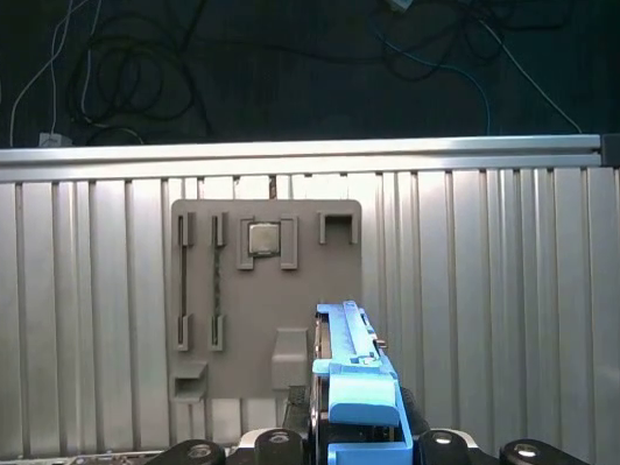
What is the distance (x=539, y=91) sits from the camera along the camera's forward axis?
1.357 metres

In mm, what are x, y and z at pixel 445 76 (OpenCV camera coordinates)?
(407, -468, 1355)

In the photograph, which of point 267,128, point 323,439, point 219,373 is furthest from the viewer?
point 267,128

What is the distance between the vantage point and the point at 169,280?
51.7 centimetres

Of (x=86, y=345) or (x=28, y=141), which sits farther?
(x=28, y=141)

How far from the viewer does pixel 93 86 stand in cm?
135.5

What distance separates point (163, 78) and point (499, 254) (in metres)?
1.153

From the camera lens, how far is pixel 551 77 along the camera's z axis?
1.357m

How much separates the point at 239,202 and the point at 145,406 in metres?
0.249

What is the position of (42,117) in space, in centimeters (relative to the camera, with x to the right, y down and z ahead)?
(-78.0, -33.7, 135.9)

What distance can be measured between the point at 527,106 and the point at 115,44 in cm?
123.6

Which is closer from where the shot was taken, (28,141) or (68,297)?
(68,297)

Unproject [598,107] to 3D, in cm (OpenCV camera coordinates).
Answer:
(88.3, -38.2, 136.0)

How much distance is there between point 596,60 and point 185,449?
1.647 m

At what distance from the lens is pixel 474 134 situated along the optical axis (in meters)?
1.362

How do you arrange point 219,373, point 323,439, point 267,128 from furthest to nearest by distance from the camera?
point 267,128
point 219,373
point 323,439

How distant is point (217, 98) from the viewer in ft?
4.423

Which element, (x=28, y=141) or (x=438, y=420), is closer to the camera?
(x=438, y=420)

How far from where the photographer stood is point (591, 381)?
1.699ft

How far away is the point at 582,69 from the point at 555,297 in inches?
45.47

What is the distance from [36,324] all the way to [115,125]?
0.972 meters

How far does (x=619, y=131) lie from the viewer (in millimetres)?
1363

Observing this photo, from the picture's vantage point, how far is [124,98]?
1.353 m
